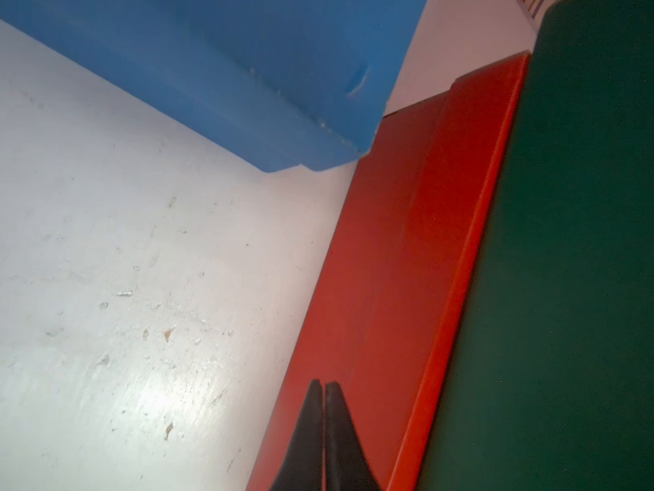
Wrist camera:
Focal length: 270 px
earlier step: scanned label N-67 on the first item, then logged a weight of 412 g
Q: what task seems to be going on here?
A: hard to tell, maybe handling coloured boxes
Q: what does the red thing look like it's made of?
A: probably cardboard
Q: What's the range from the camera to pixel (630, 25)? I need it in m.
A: 0.098 meters
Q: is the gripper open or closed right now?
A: it looks closed, with the two dark tips almost touching.
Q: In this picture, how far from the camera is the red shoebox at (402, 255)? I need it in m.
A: 0.149 meters
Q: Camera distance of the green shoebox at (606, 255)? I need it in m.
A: 0.087 meters
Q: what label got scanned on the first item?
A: N-67
